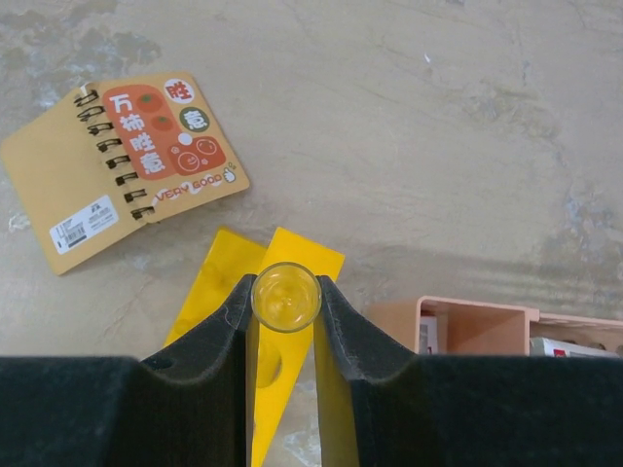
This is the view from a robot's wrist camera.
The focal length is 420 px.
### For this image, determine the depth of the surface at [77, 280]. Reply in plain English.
It's 277 millimetres away.

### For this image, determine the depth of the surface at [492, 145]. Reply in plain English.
It's 354 millimetres away.

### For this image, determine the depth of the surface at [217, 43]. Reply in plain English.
It's 330 millimetres away.

